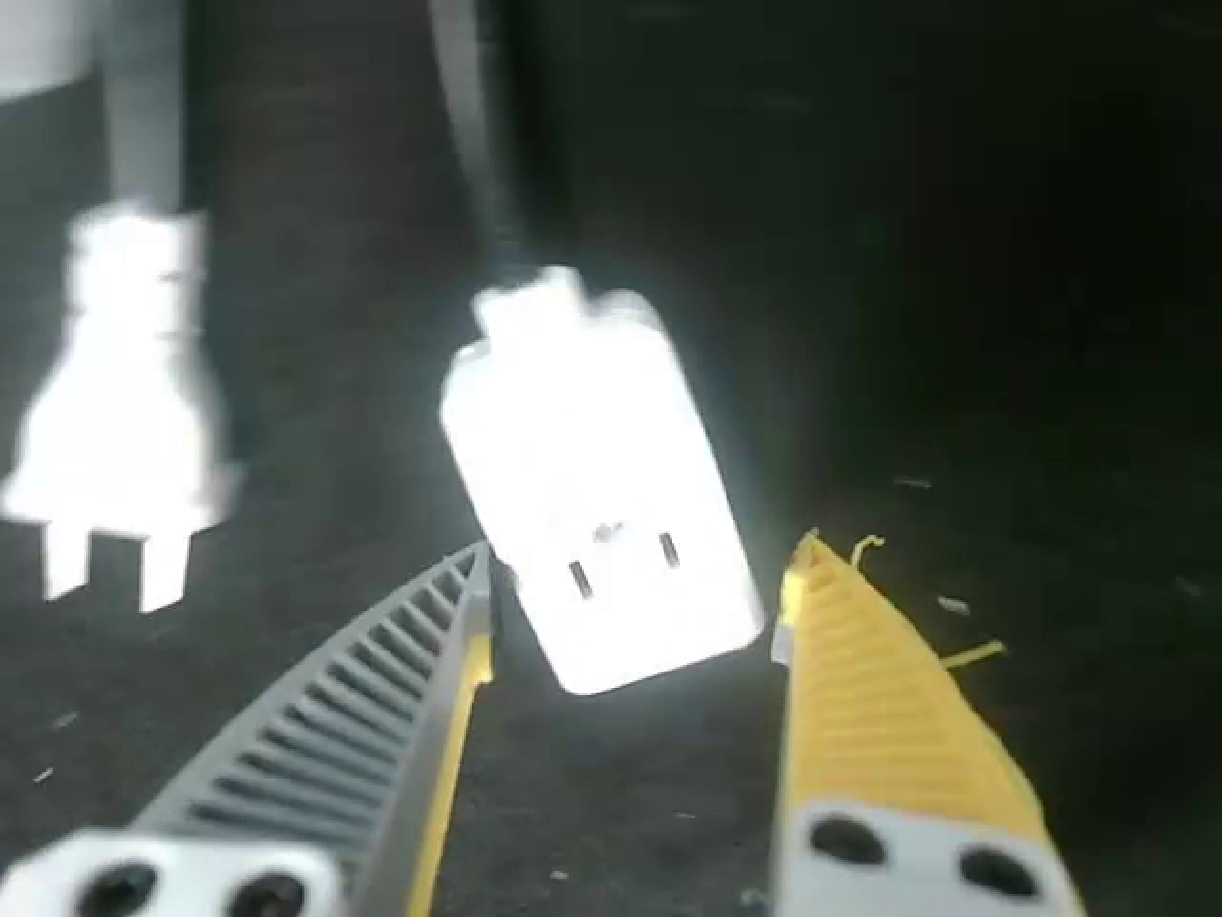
[request] Is the gripper opening of 20 millimeters too narrow to fit around the white plastic outlet block @ column 594, row 507? Reply YES or NO.
[reply] YES.
[request] Which side of the image would the loose plug @ column 119, row 430 move toward on its way to the white plastic outlet block @ column 594, row 507, the left or the right?
[reply] Right.
